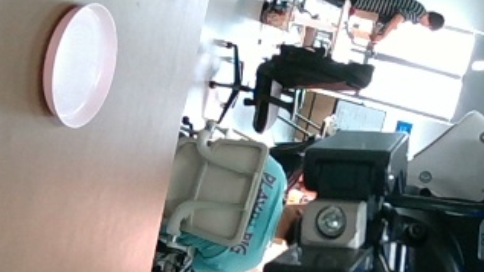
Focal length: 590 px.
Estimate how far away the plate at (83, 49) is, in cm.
84.8
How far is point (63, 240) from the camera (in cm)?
97.6
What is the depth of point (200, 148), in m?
2.33
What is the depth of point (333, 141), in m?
0.23
